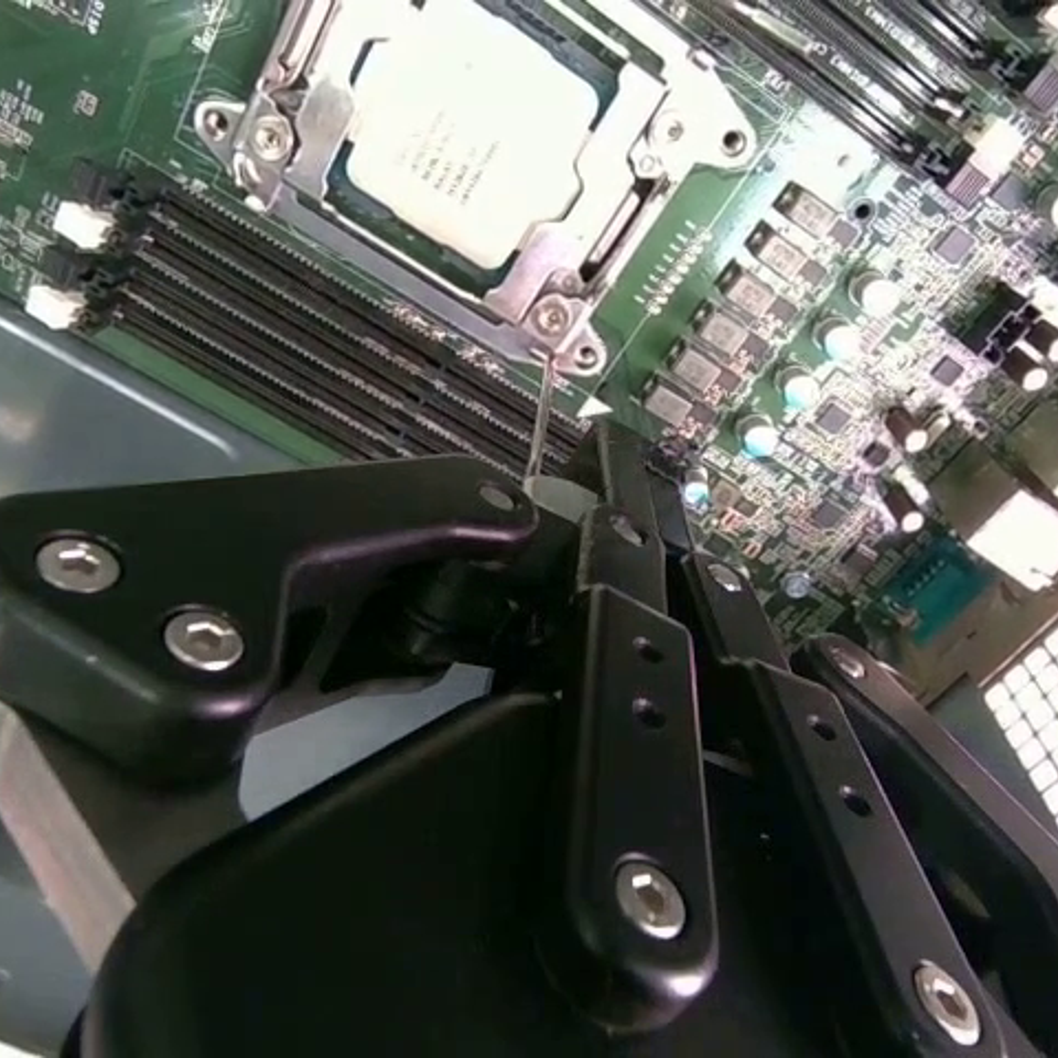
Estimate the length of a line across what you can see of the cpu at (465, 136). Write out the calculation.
True size ≈ 4.3 cm
Edge pixels: (406, 221), (533, 40)
Apparent size = √((533 − 406)² + (221 − 40)²) = 221 px
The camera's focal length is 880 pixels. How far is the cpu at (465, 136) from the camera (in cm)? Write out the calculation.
Depth = focal length × true size / apparent size = 880 × 4.3 / 221 = 17.1 cm
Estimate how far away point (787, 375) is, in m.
0.202
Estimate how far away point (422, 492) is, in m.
0.103
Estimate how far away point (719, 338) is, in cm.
19.6
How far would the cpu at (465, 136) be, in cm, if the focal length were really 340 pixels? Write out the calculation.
Depth = focal length × true size / apparent size = 340 × 4.3 / 221 = 6.6 cm
